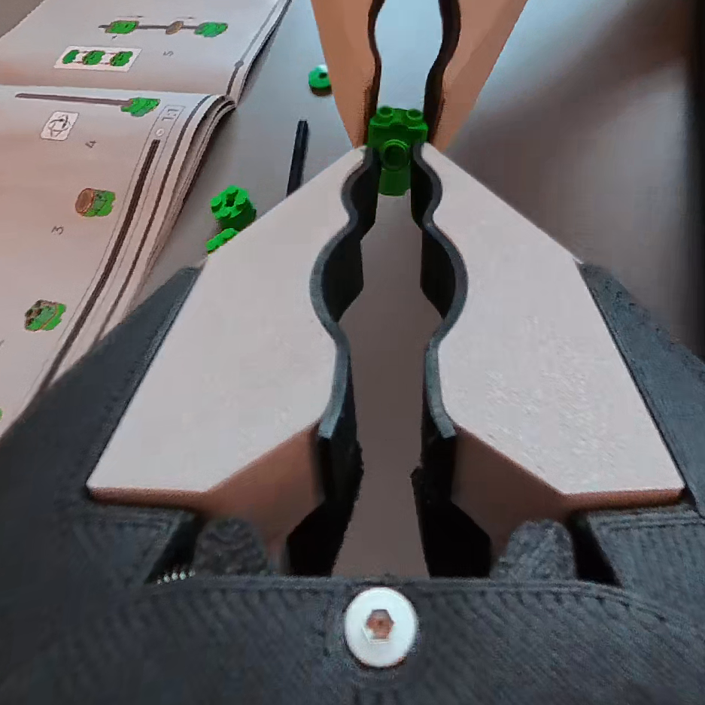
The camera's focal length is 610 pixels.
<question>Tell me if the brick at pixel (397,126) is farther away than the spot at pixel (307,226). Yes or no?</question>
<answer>yes</answer>
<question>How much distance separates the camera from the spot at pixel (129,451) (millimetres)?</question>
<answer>Maybe 75 millimetres.</answer>
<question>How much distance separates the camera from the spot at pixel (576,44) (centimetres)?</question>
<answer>The camera is 24.1 centimetres from the spot at pixel (576,44).</answer>
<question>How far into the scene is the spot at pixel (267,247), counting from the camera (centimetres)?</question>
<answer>That's 10.0 centimetres.</answer>
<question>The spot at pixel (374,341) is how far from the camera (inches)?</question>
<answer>Approximately 8.6 inches.</answer>
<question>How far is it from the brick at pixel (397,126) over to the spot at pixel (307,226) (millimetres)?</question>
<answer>Around 63 millimetres.</answer>
